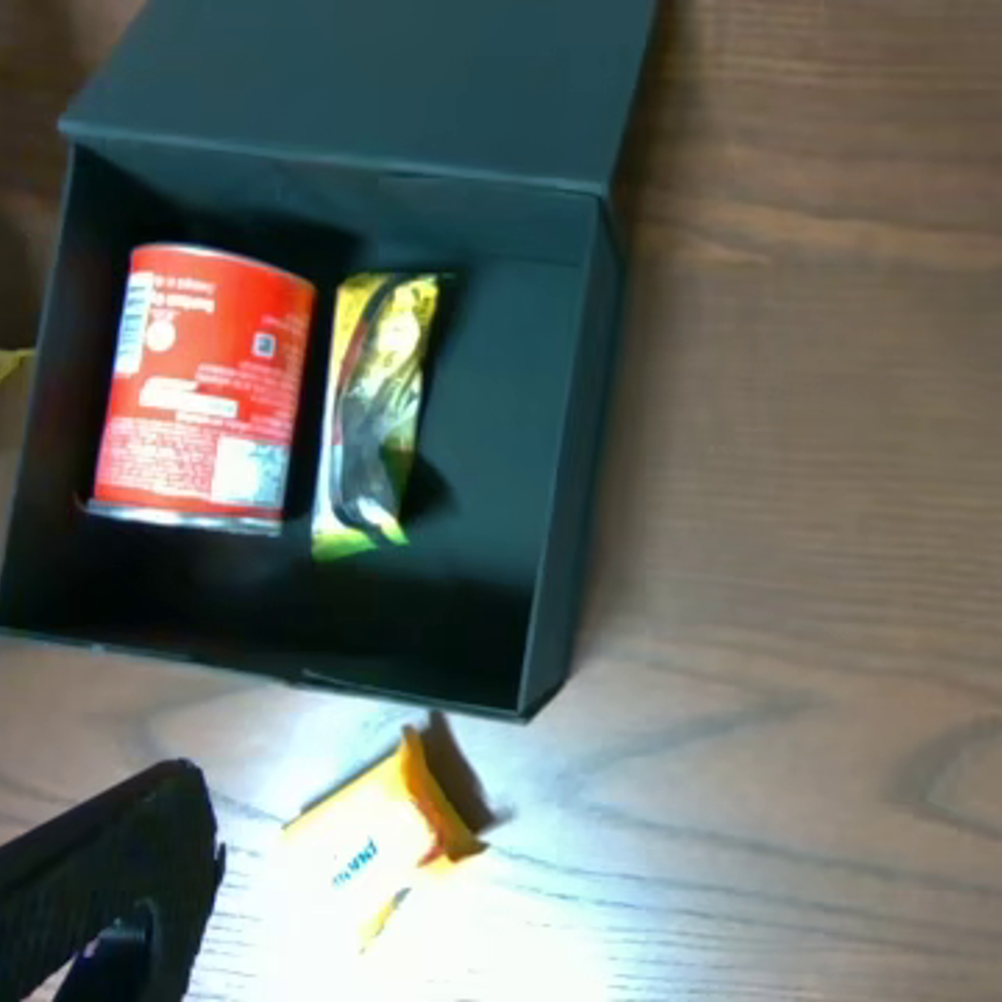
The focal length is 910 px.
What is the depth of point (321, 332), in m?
0.39
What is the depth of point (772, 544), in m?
0.37
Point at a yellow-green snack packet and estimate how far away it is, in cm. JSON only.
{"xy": [388, 301], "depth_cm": 35.0}
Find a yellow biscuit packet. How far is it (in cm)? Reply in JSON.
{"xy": [382, 836], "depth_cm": 35.2}
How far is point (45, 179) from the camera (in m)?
0.41
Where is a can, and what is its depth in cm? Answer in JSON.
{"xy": [215, 315], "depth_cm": 32.7}
